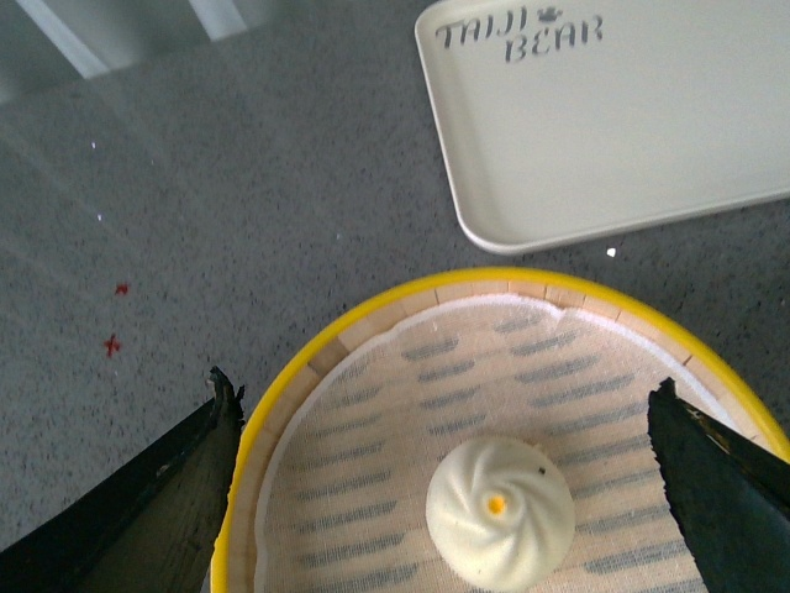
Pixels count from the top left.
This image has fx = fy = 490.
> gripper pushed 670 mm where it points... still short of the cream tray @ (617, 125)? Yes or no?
no
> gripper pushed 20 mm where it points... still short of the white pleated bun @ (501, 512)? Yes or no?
yes
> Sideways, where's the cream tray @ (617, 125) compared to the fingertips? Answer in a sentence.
The horizontal offset in the image from the tool tip to the cream tray @ (617, 125) is 0.147 m right.
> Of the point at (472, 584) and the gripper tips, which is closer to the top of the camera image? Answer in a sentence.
The gripper tips are nearer the top of the camera image than the point at (472, 584).
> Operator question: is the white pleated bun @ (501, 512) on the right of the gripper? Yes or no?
yes
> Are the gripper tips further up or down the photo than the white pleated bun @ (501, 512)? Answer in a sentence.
The gripper tips are further up in the photo.
